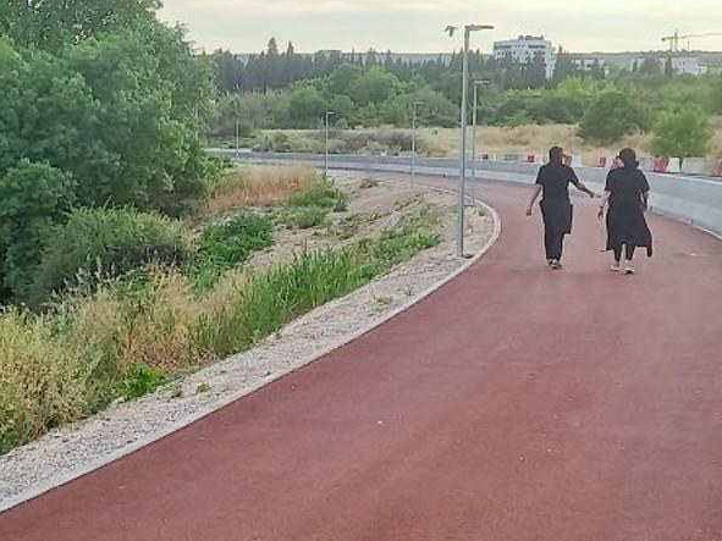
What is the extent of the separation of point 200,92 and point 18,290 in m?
11.8

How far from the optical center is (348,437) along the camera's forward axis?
9484 mm

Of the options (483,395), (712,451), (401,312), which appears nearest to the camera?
(712,451)

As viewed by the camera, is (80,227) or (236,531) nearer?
(236,531)

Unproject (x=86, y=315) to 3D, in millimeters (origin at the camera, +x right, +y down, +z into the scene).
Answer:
(-3255, 539, 16394)

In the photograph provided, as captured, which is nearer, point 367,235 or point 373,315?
point 373,315

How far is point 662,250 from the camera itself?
21.7 m

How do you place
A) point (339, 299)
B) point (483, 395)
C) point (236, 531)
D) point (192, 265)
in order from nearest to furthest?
point (236, 531) < point (483, 395) < point (339, 299) < point (192, 265)

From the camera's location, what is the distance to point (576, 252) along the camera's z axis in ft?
70.8

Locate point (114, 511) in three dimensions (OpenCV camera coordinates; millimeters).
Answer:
(-1391, 1360, 7828)

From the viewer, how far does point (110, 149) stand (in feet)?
115

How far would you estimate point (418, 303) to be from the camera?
15.8m

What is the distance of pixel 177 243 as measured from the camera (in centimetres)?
3180

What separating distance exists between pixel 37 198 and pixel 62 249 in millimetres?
2348

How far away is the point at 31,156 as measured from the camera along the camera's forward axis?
33771 mm

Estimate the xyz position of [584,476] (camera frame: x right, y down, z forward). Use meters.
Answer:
(1.30, 1.21, 8.40)

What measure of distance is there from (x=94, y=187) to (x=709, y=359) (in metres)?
24.4

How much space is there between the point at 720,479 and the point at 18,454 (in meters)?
5.25

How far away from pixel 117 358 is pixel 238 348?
1349mm

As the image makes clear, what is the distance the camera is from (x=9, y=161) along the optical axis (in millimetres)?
33261

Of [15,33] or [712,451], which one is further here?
[15,33]

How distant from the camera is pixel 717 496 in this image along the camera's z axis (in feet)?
26.4

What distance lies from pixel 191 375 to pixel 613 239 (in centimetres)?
753
